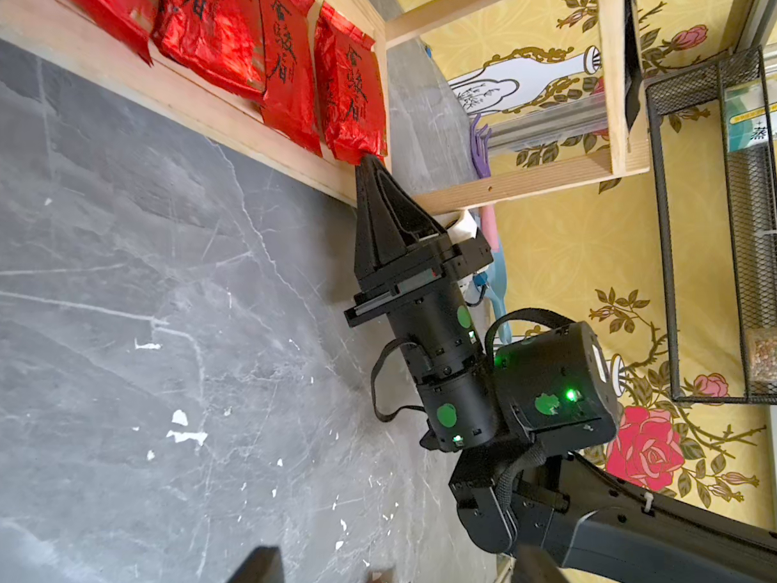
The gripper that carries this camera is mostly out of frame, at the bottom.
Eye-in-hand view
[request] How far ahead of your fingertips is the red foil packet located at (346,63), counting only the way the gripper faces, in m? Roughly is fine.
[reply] ~0.28m.
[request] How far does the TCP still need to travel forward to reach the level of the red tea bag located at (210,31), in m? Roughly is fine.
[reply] ~0.18m.
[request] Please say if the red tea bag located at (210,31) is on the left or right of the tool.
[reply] Left.
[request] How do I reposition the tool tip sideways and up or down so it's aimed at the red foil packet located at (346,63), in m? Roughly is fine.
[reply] Left by 0.03m / up by 0.11m.
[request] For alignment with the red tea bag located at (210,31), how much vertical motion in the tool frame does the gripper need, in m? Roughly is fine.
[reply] Up by 0.11m.
